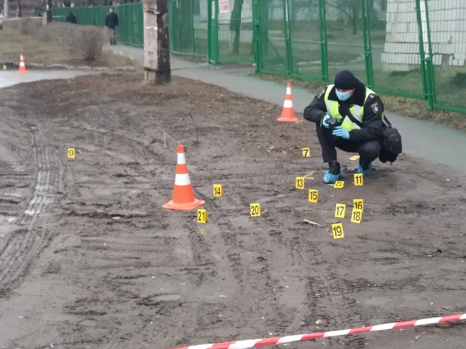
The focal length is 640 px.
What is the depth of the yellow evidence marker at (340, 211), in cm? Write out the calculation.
Opposite edges: (340, 203), (340, 218)
Real span parallel to the image plane ≈ 14.0 cm
Apparent span = 218 − 203 = 15 px
Distance = focal length × real span ÷ apparent span = 640 × 14.0 ÷ 15 = 597.3 cm
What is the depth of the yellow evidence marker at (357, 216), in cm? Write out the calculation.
Opposite edges: (357, 208), (355, 222)
Real span parallel to the image plane ≈ 13.7 cm
Apparent span = √((357 − 355)² + (222 − 208)²) = 14 px
Distance = focal length × real span ÷ apparent span = 640 × 13.7 ÷ 14 = 626.3 cm
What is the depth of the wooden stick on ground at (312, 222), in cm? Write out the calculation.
Opposite edges: (302, 220), (319, 225)
Real span parallel to the image plane ≈ 16.7 cm
Apparent span = √((319 − 302)² + (225 − 220)²) = 18 px
Distance = focal length × real span ÷ apparent span = 640 × 16.7 ÷ 18 = 593.8 cm
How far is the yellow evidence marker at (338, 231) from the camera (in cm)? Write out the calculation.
Opposite edges: (337, 223), (337, 238)
Real span parallel to the image plane ≈ 14.0 cm
Apparent span = 238 − 223 = 15 px
Distance = focal length × real span ÷ apparent span = 640 × 14.0 ÷ 15 = 597.3 cm
